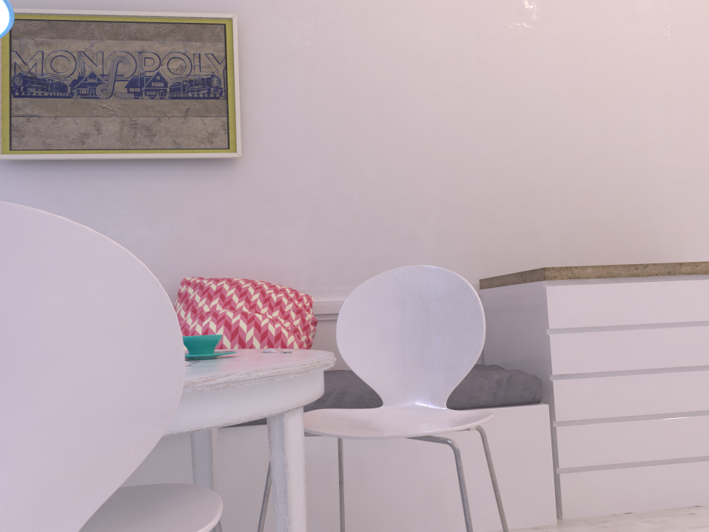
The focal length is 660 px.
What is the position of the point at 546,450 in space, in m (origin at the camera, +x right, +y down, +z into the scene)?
(0.63, 0.60, 2.16)

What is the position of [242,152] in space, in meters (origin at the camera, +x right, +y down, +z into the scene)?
(-0.49, -0.49, 2.83)

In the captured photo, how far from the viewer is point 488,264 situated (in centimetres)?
296

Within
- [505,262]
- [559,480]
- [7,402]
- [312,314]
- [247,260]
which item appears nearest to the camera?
[7,402]

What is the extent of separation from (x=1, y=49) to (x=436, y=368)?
2192 mm

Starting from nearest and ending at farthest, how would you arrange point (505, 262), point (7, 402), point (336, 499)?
point (7, 402)
point (336, 499)
point (505, 262)

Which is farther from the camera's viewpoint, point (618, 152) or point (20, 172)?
point (618, 152)

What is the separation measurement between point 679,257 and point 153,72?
2.53m

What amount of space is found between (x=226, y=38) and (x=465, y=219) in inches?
51.6

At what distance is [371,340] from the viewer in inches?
74.5

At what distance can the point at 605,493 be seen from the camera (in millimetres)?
2228

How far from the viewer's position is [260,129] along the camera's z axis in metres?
2.85

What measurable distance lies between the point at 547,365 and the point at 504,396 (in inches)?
9.0

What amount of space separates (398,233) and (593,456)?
1.21 metres

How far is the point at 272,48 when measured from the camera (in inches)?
114

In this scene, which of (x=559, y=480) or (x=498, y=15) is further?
(x=498, y=15)

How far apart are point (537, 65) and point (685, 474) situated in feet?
6.14

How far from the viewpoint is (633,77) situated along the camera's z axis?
10.4 ft

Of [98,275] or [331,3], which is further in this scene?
[331,3]

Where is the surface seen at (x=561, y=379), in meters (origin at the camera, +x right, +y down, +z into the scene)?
(0.70, 0.39, 2.24)

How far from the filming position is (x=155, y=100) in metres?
2.73

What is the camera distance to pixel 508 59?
3.06 metres

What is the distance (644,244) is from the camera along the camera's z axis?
309 cm
